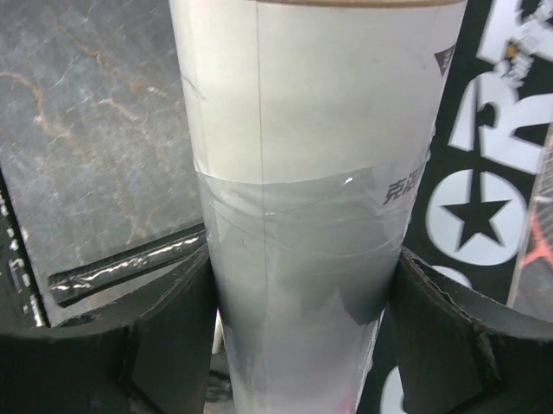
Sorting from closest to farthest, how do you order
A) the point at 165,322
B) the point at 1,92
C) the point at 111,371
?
the point at 111,371 < the point at 165,322 < the point at 1,92

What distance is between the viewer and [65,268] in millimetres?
366

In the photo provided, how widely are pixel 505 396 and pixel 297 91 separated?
0.215 ft

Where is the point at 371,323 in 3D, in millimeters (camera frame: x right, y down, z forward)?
(32, 39, 123)

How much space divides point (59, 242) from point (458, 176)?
15.16 inches

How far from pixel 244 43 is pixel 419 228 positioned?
31.4 centimetres

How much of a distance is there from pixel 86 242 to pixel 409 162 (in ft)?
1.15

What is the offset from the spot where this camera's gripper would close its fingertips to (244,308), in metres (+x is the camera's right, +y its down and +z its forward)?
(-0.021, 0.013, -0.035)

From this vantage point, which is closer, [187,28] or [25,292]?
[187,28]

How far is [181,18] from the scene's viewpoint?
0.08 meters

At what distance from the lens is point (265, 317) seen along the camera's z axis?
0.11 m

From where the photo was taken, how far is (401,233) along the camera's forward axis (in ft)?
0.36

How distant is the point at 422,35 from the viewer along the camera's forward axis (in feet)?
0.24

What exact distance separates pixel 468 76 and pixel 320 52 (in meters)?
0.34

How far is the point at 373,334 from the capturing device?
0.13 meters

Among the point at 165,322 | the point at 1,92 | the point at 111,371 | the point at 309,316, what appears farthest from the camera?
the point at 1,92

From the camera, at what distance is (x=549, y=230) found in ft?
1.26

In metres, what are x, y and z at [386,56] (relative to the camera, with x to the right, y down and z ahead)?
(0.022, -0.030, 0.072)

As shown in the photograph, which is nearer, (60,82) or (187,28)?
(187,28)

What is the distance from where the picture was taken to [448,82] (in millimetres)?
342

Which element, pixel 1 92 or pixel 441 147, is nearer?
pixel 441 147

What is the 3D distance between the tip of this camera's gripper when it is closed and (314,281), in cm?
4.8

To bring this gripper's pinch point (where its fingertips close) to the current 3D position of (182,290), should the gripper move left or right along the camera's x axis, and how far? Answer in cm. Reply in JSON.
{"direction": "left", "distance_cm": 3.6}

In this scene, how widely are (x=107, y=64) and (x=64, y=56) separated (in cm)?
4.0

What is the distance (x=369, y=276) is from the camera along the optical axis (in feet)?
0.35

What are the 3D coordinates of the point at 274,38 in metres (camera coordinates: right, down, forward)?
(0.000, -0.032, 0.071)

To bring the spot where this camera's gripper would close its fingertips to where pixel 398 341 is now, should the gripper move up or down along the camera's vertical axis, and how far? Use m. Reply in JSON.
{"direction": "down", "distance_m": 0.027}
